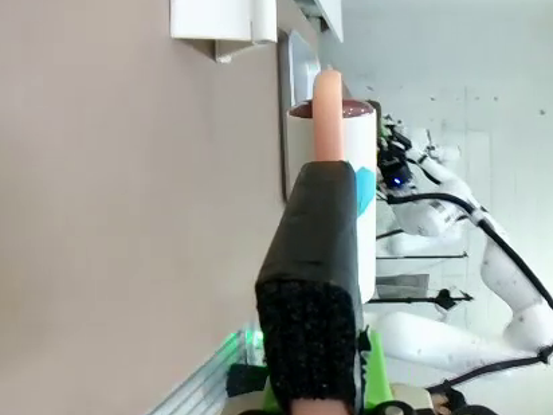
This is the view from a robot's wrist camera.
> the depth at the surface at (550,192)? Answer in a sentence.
I'd say 11.3 ft.
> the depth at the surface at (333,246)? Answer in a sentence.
I'd say 0.3 ft.
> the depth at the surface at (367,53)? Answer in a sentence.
I'd say 12.7 ft.
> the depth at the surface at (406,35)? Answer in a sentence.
I'd say 12.3 ft.
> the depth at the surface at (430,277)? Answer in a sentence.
I'd say 9.9 ft.
